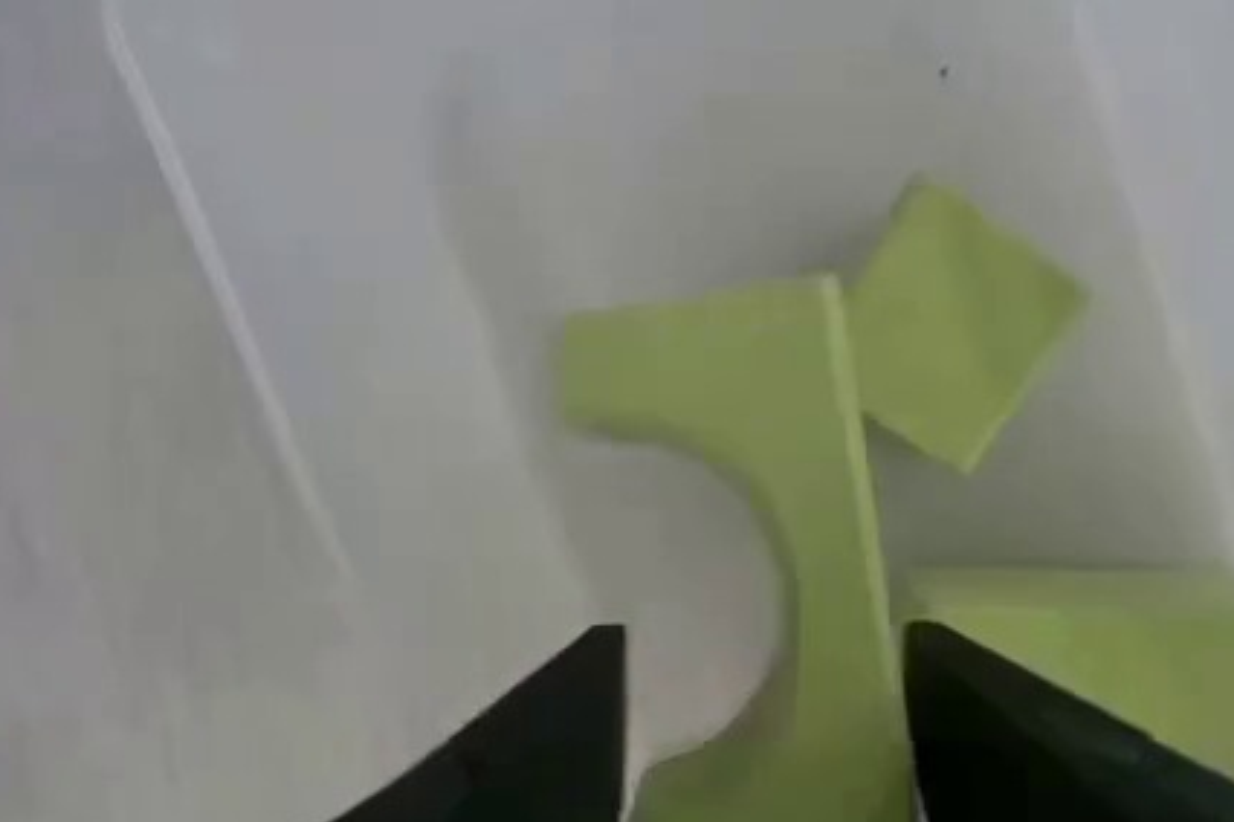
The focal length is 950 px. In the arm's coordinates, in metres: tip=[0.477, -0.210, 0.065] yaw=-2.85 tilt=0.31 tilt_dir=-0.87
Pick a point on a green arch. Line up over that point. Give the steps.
Green arch: pixel (789, 548)
Going straight down, the gripper lands at: (788, 678)
Error right in the image ≈ 0.001 m
Error up in the image ≈ 0.017 m
Image right, in the arm's axes = (cos(yaw), sin(yaw)) = (cos(-2.85), sin(-2.85)) = (-0.958, -0.287)
Image up, in the arm's axes = (-sin(yaw), cos(yaw)) = (0.287, -0.958)
Move = error right * image right + error up * image up = 0.001 * (-0.958, -0.287) + 0.017 * (0.287, -0.958) = (0.004, -0.017) m
New position = tip + move = (0.477, -0.210) + (0.004, -0.017) = (0.481, -0.227) m
Distance to move = sqrt(0.004^2 + (-0.017)^2) = 0.017 m
Lined up to begin with (within 0.02 m)? 0.017 < 0.02, so yes
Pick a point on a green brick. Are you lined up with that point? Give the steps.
Green brick: pixel (1139, 681)
Going straight down, the gripper lands at: (788, 678)
Error right in the image ≈ 0.050 m
Error up in the image ≈ -0.007 m
Image right, in the arm's axes = (cos(yaw), sin(yaw)) = (cos(-2.85), sin(-2.85)) = (-0.958, -0.287)
Image up, in the arm's axes = (-sin(yaw), cos(yaw)) = (0.287, -0.958)
Move = error right * image right + error up * image up = 0.050 * (-0.958, -0.287) + (-0.007) * (0.287, -0.958) = (-0.050, -0.008) m
New position = tip + move = (0.477, -0.210) + (-0.050, -0.008) = (0.427, -0.218) m
Distance to move = sqrt((-0.050)^2 + (-0.008)^2) = 0.051 m
Lined up (within 0.02 m)? 0.051 >= 0.02, so no
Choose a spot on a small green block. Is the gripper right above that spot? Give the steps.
Small green block: pixel (966, 287)
Going straight down, the gripper lands at: (788, 678)
Error right in the image ≈ 0.023 m
Error up in the image ≈ 0.049 m
Image right, in the arm's axes = (cos(yaw), sin(yaw)) = (cos(-2.85), sin(-2.85)) = (-0.958, -0.287)
Image up, in the arm's axes = (-sin(yaw), cos(yaw)) = (0.287, -0.958)
Move = error right * image right + error up * image up = 0.023 * (-0.958, -0.287) + 0.049 * (0.287, -0.958) = (-0.008, -0.054) m
New position = tip + move = (0.477, -0.210) + (-0.008, -0.054) = (0.469, -0.264) m
Distance to move = sqrt((-0.008)^2 + (-0.054)^2) = 0.055 m
Lined up (within 0.02 m)? 0.055 >= 0.02, so no
